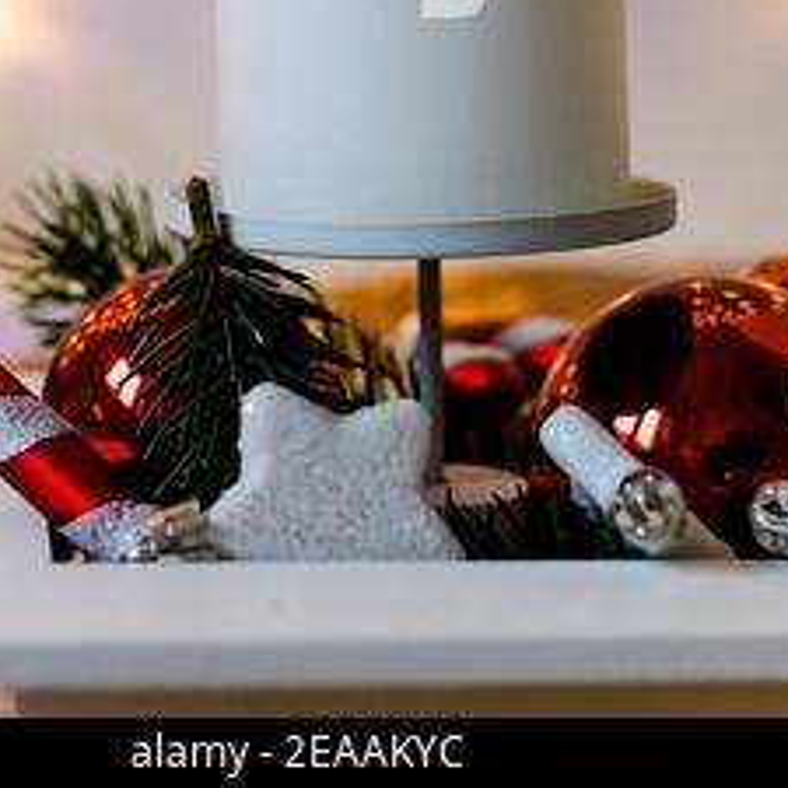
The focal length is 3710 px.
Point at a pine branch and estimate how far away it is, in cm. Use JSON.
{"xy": [222, 355], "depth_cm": 63.1}
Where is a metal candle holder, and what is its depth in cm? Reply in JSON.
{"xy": [450, 246], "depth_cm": 60.2}
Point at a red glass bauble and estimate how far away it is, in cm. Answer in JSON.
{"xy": [103, 376], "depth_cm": 67.0}
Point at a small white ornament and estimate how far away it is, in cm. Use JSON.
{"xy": [330, 485], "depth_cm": 59.1}
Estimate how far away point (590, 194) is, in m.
0.62
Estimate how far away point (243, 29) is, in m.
0.64
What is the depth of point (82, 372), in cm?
67.7
